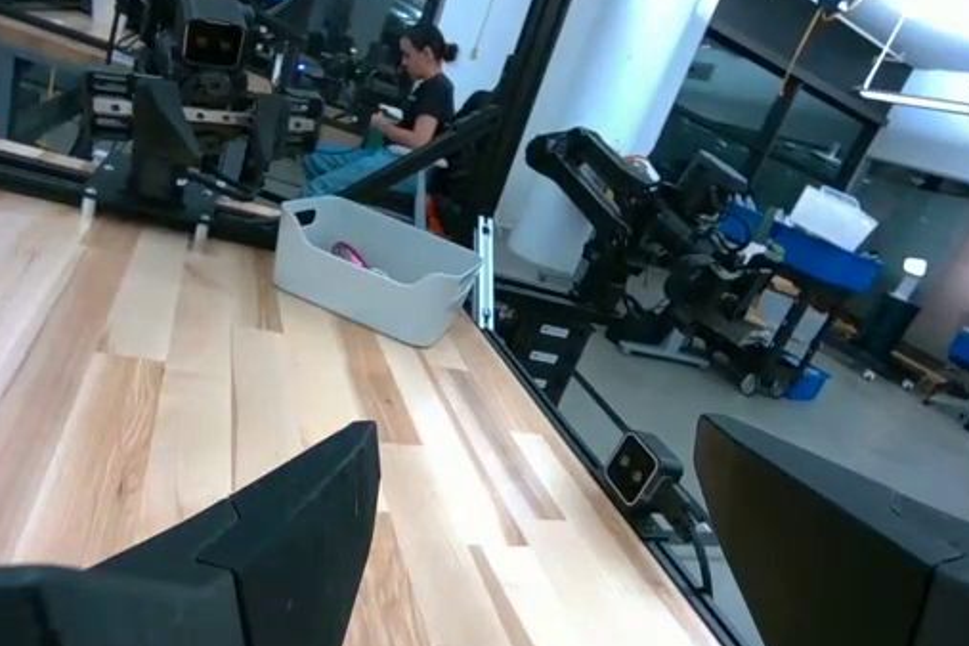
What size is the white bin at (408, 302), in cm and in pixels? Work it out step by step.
Actual size ~ 18.7 cm
Opposite edges: (279, 230), (461, 306)
Size in pixels = sqrt((461 - 279)**2 + (306 - 230)**2) = 197 px
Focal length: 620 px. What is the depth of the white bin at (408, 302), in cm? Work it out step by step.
Depth = focal length * actual size / size in pixels = 620 * 18.7 / 197 = 58.9 cm
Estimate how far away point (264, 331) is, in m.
0.529
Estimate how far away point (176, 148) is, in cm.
48.2
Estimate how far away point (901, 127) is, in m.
4.724
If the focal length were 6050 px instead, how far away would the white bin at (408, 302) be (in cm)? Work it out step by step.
Depth = focal length * actual size / size in pixels = 6050 * 18.7 / 197 = 574.3 cm
